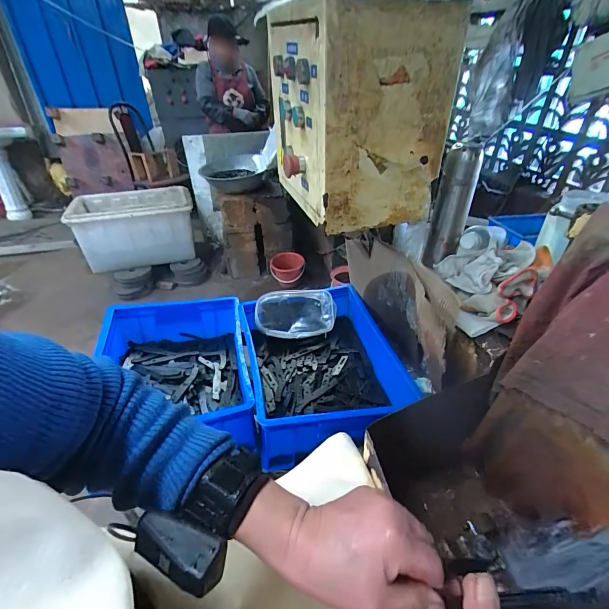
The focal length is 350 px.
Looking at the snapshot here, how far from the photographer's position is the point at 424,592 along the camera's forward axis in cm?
24.3

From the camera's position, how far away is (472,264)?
1.974ft

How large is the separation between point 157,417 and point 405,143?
0.491 m

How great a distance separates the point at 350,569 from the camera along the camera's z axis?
235 mm

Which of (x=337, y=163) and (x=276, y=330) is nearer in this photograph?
(x=337, y=163)

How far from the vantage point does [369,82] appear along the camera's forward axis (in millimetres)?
496

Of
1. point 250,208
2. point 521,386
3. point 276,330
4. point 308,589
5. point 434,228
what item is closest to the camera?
point 308,589

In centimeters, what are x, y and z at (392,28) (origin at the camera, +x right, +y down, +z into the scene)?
(11.1, -34.6, 44.1)

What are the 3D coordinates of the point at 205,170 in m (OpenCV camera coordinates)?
(-0.596, -0.811, 2.172)

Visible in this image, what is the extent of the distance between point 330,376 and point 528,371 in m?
0.432

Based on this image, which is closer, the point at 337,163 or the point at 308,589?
the point at 308,589

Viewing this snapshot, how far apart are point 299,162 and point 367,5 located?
22.3 centimetres

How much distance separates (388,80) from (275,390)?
1.928ft

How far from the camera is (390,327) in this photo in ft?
2.799

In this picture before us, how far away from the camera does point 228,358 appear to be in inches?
34.19

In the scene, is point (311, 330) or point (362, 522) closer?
point (362, 522)

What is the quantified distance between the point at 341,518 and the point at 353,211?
1.423 ft

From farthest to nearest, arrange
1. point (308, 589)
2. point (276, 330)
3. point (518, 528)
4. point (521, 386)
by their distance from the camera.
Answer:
point (276, 330)
point (518, 528)
point (521, 386)
point (308, 589)

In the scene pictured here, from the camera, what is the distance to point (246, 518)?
0.266m

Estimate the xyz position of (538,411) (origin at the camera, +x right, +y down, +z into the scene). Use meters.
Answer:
(0.303, 0.138, 0.432)

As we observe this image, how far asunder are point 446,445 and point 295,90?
0.612 metres

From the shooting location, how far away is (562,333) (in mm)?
414

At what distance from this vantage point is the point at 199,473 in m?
0.278
